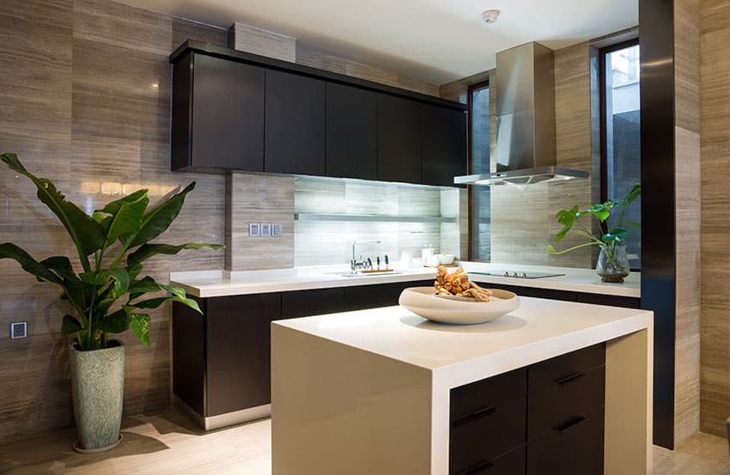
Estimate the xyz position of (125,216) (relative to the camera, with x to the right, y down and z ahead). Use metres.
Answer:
(-1.27, -0.11, 2.64)

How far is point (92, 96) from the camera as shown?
3.27 m

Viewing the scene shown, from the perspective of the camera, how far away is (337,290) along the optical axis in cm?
366

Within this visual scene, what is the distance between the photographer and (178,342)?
3490 mm

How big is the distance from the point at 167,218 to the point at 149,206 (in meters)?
0.63

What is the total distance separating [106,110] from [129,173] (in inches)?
17.3

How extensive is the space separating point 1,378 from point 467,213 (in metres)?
4.00

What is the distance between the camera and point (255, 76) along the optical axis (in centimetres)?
351

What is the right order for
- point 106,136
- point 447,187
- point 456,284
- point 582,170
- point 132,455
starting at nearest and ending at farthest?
point 456,284, point 132,455, point 106,136, point 582,170, point 447,187

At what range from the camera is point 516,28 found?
150 inches

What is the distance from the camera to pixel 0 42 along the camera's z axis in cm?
295

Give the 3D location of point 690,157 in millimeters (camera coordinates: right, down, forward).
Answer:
(1958, -480, 2979)

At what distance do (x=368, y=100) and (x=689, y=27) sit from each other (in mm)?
2239

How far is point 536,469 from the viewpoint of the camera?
171cm

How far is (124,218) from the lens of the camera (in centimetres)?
265

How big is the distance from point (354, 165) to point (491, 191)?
1.50 meters

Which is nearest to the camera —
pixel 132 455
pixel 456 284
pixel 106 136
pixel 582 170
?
pixel 456 284

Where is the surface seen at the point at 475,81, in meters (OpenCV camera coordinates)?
(1.11, -1.57, 4.97)

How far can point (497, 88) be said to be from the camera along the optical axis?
14.3 ft

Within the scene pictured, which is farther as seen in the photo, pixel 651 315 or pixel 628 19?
pixel 628 19

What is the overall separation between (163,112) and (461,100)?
2.92 m

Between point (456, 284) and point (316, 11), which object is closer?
point (456, 284)
